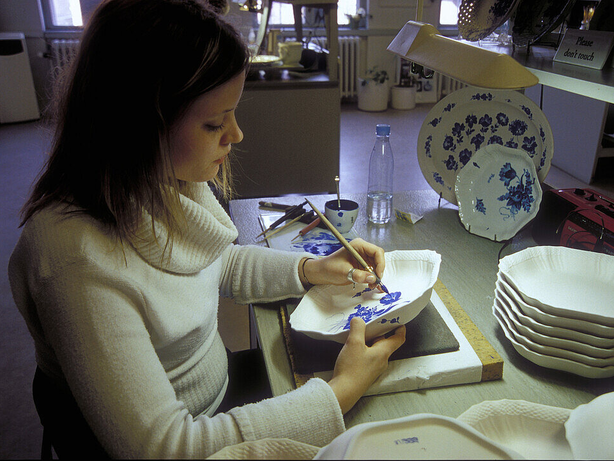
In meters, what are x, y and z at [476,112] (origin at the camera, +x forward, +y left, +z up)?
(1.33, -0.45, 0.31)

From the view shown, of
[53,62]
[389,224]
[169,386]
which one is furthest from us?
[53,62]

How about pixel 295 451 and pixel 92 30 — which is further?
pixel 92 30

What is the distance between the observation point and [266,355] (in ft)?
2.76

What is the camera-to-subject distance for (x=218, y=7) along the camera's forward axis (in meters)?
0.82

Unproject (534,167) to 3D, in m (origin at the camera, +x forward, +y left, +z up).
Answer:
(1.15, -0.53, 0.15)

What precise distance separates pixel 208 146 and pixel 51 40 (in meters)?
5.75

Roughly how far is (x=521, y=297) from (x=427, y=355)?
18cm

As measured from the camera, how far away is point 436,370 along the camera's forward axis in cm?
76

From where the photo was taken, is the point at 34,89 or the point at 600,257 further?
the point at 34,89

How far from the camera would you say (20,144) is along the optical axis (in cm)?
461

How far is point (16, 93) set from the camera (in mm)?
5118

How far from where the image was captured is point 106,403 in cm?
61

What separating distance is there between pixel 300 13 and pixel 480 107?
1.98m

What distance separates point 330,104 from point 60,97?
6.15 feet

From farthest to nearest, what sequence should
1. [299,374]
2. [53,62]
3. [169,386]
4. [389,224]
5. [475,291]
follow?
[53,62]
[389,224]
[475,291]
[299,374]
[169,386]

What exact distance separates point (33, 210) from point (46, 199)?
0.03 metres

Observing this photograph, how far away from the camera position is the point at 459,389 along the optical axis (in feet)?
2.49

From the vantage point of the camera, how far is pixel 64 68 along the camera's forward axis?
80 centimetres

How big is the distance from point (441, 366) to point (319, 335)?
193 mm

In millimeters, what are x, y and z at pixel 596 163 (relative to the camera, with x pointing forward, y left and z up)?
(3459, -2022, 468)

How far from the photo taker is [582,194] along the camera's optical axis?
1105 mm

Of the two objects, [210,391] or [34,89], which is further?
[34,89]
